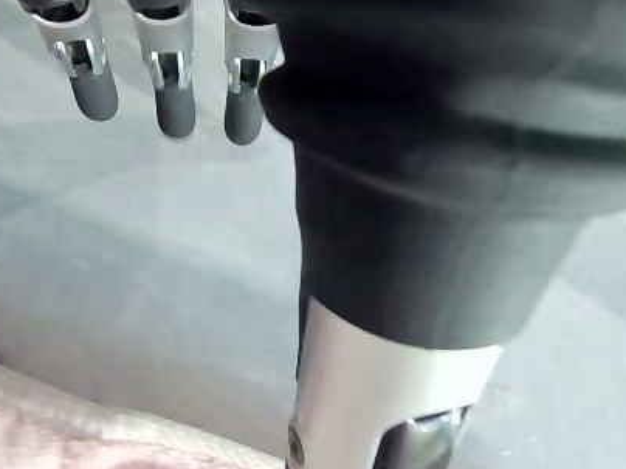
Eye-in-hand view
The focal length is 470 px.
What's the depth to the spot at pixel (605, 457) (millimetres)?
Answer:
Roughly 141 mm.
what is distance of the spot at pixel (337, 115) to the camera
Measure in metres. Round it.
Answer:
Roughly 0.05 m from the viewpoint.
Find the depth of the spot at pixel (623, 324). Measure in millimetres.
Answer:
About 146 mm from the camera.
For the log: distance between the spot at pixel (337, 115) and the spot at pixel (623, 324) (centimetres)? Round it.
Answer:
My estimate is 13 cm.
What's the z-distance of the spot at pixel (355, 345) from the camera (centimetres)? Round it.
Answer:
Its depth is about 6 cm.
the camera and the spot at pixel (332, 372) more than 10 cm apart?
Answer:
nope
